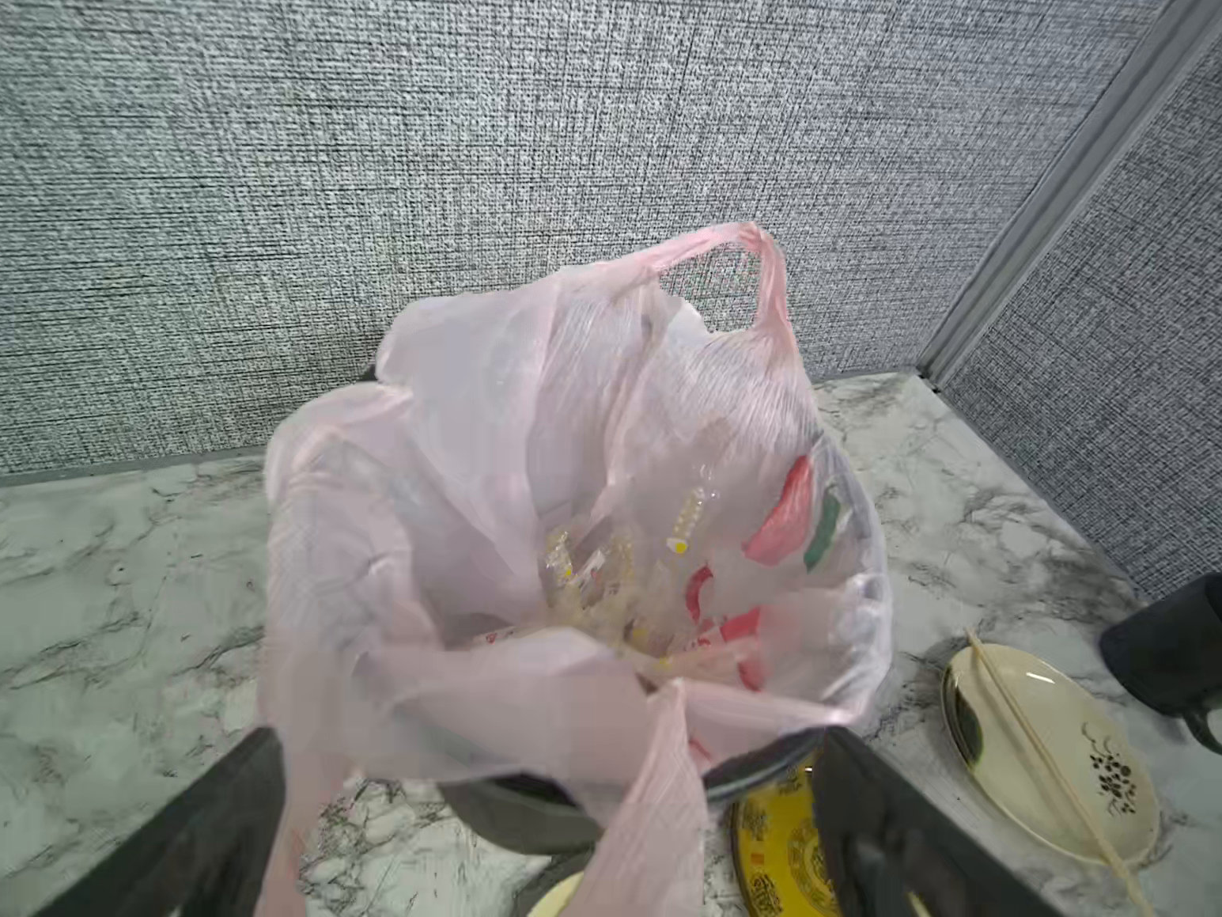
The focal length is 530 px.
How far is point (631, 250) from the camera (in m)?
0.551
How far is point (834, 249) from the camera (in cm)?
60.4
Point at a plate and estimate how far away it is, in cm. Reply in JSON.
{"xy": [1087, 744], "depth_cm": 42.9}
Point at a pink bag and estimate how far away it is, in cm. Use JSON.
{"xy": [559, 400], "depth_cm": 30.9}
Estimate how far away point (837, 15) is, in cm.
44.6
